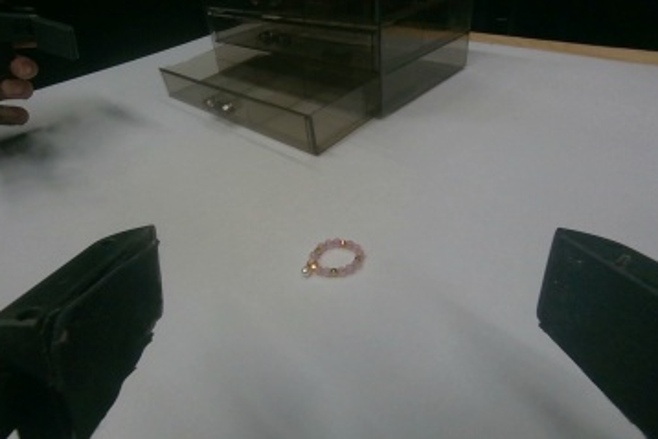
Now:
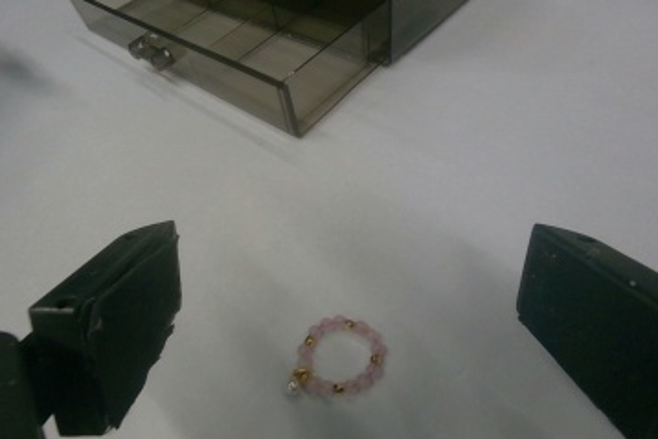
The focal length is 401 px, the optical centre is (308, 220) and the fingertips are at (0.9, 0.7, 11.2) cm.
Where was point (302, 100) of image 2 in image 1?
[320, 130]
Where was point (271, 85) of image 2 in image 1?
[300, 116]
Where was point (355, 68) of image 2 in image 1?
[356, 118]
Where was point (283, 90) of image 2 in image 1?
[309, 121]
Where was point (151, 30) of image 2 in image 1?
[221, 90]
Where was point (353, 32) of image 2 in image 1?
[357, 93]
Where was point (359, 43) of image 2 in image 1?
[360, 104]
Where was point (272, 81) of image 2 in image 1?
[302, 114]
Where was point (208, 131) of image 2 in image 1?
[254, 152]
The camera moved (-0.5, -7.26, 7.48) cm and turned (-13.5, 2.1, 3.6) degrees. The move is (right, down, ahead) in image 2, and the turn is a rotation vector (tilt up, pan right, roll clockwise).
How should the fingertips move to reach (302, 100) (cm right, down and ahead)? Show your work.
Match in image 1: (320, 130)
Lens distortion: small
Without the rotation = (320, 130) rotated by (13.5, -2.1, -3.6) degrees = (296, 23)
Disparity in y = 23 - 100 = -77 px
Pixels from centre = 23 - 220 = -197 px
Depth = (focal length · move down - pixels from centre · move ahead) / disparity = (401 · (-7.26) - (-197) · 7.48) / (-77) = (-2911.26 - (-1473.56)) / (-77) = -1437.7 / (-77) = 18.7 cm
Right of the camera = (x - centre x) · depth / focal length = (302 - 308) · 18.7 / 401 = -0.3 cm
Down from the camera = (y - centre y) · depth / focal length = (100 - 220) · 18.7 / 401 = -5.6 cm
Offset = (right, down, depth) - fingertips = (-0.3, -5.6, 18.7) - (0.9, 0.7, 11.2) = (-1.2, -6.3, 7.5) cm
Would the fingertips close on that exact spot? no
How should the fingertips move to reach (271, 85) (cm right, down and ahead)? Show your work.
Match in image 1: (300, 116)
Lens distortion: small
Without the rotation = (300, 116) rotated by (13.5, -2.1, -3.6) degrees = (273, 7)
Disparity in y = 7 - 85 = -78 px
Pixels from centre = 7 - 220 = -213 px
Depth = (focal length · move down - pixels from centre · move ahead) / disparity = (401 · (-7.26) - (-213) · 7.48) / (-78) = (-2911.26 - (-1593.24)) / (-78) = -1318.02 / (-78) = 16.9 cm
Right of the camera = (x - centre x) · depth / focal length = (271 - 308) · 16.9 / 401 = -1.6 cm
Down from the camera = (y - centre y) · depth / focal length = (85 - 220) · 16.9 / 401 = -5.7 cm
Offset = (right, down, depth) - fingertips = (-1.6, -5.7, 16.9) - (0.9, 0.7, 11.2) = (-2.5, -6.4, 5.7) cm
Would the fingertips close on that exact spot? no
